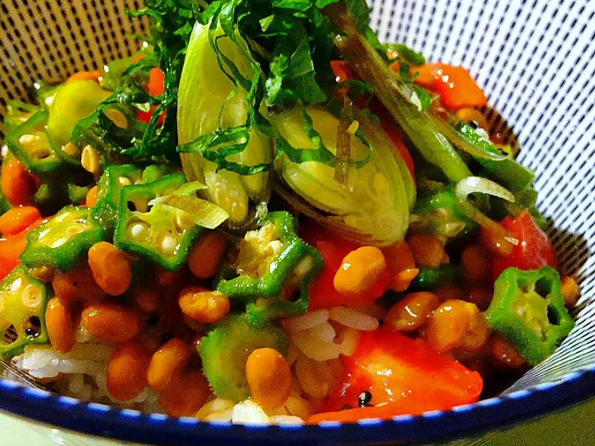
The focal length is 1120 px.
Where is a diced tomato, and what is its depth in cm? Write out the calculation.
Pixel: (399, 379)
Endpoints: (337, 385), (478, 374)
Size in pixels = √((478 − 337)² + (385 − 374)²) = 141 px
Physical size ≈ 2.8 cm
Distance = focal length × physical size / size in pixels = 1120 × 2.8 / 141 = 22.2 cm
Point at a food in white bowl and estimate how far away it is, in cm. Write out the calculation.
Pixel: (263, 206)
Endpoints: (3, 147), (573, 280)
Size in pixels = √((573 − 3)² + (280 − 147)²) = 585 px
Physical size ≈ 12.1 cm
Distance = focal length × physical size / size in pixels = 1120 × 12.1 / 585 = 23.2 cm
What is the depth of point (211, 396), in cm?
22.7
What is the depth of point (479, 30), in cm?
29.3
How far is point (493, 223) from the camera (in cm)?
24.2
